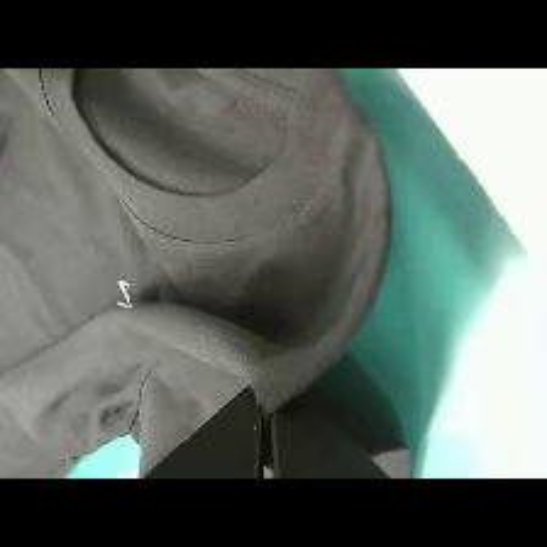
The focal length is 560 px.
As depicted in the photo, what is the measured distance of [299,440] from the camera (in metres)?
0.122

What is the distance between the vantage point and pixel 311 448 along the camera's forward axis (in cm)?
11.7

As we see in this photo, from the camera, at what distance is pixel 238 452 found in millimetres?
118

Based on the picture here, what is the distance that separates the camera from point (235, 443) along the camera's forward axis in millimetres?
121

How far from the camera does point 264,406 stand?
0.148m

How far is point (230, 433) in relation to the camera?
0.126m

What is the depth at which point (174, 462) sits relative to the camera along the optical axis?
11.2 cm

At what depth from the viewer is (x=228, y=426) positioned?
13.0 cm
